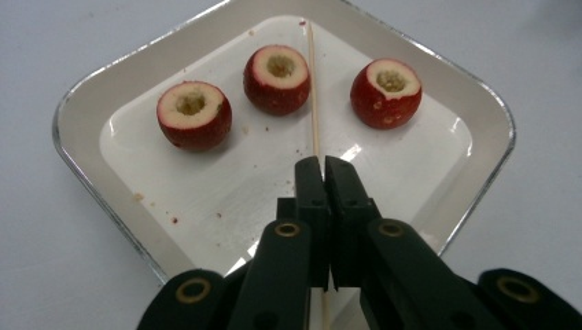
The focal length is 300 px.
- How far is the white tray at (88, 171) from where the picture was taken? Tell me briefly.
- Looking through the camera, the white tray at (88, 171) is about 11.0 cm away.
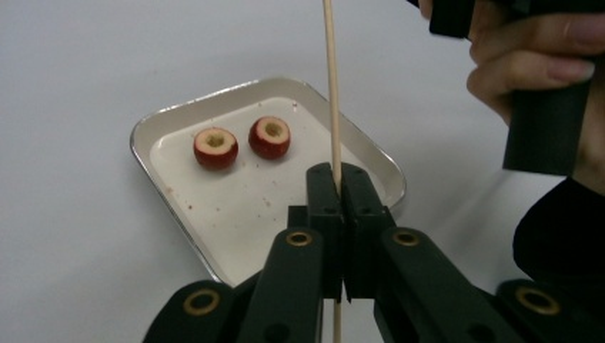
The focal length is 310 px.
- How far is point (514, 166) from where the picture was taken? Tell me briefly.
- Looking through the camera, point (514, 166) is about 12.6 cm away.
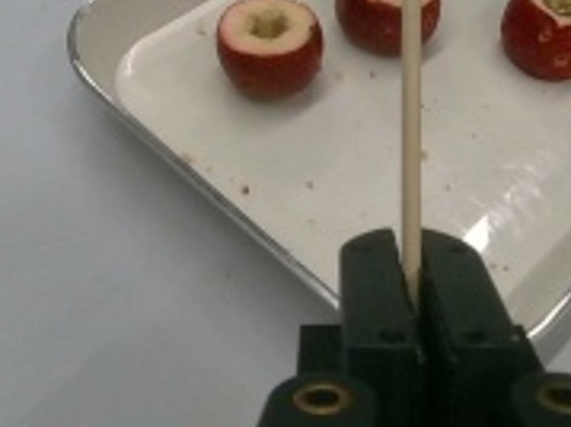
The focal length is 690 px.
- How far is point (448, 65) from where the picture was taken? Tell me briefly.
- Looking through the camera, point (448, 65) is about 20.7 cm away.
